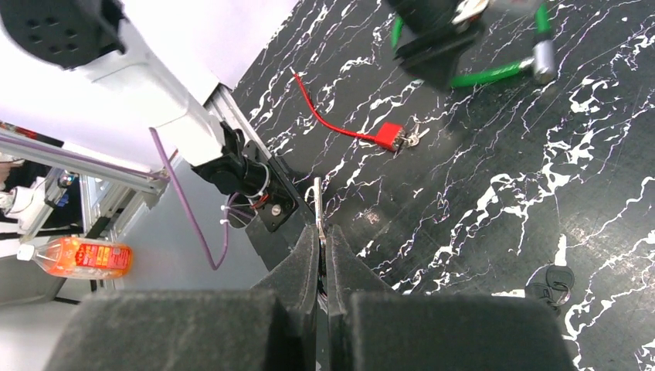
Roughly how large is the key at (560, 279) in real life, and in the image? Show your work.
Actual size ≈ 2.3 cm
Endpoints: (560, 266), (560, 291)
Size in pixels = 291 − 266 = 25 px
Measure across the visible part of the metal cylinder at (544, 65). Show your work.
Actual size ≈ 5.1 cm
Endpoints: (544, 39), (544, 83)
Size in pixels = 83 − 39 = 44 px
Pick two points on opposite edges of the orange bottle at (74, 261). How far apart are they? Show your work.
Actual size ≈ 8.6 cm
Endpoints: (73, 277), (76, 237)
Size in pixels = √((76 − 73)² + (277 − 237)²) = 40 px
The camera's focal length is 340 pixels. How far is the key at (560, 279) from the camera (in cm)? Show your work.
Depth = focal length × actual size / size in pixels = 340 × 2.3 / 25 = 31.3 cm
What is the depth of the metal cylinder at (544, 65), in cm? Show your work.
Depth = focal length × actual size / size in pixels = 340 × 5.1 / 44 = 39.4 cm
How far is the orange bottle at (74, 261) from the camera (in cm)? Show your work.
Depth = focal length × actual size / size in pixels = 340 × 8.6 / 40 = 73.1 cm
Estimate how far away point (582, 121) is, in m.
0.346
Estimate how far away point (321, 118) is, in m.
0.566
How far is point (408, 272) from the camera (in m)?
0.410
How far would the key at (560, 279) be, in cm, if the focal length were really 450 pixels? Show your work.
Depth = focal length × actual size / size in pixels = 450 × 2.3 / 25 = 41.4 cm
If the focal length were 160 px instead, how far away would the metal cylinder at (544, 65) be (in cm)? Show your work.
Depth = focal length × actual size / size in pixels = 160 × 5.1 / 44 = 18.5 cm
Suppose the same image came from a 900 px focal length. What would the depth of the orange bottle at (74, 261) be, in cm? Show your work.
Depth = focal length × actual size / size in pixels = 900 × 8.6 / 40 = 193.5 cm
